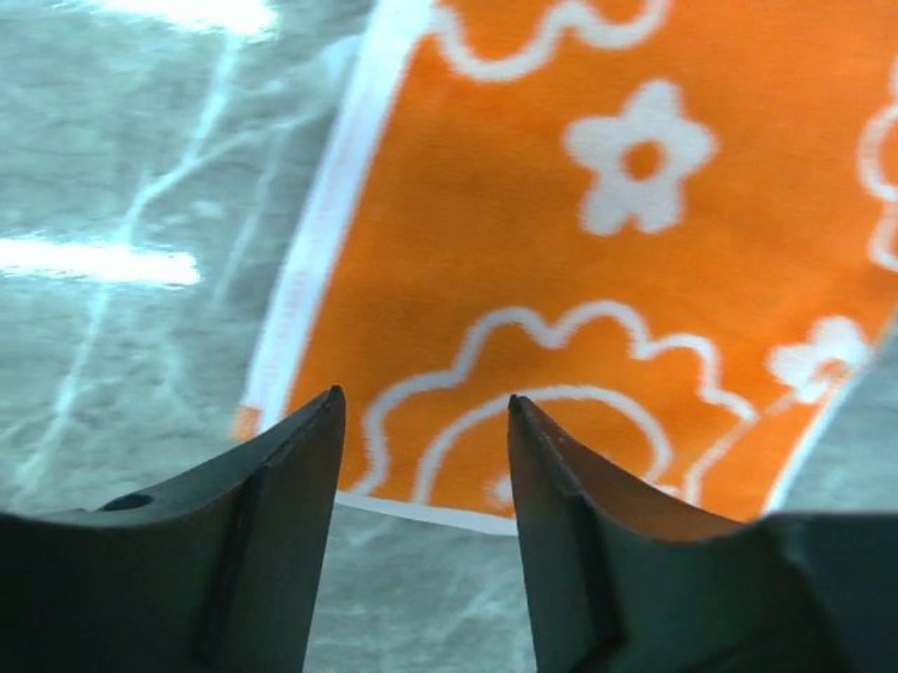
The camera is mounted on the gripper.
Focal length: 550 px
fingertips to the orange towel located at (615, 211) along approach axis - 7.1 cm
required lateral move for the orange towel - right
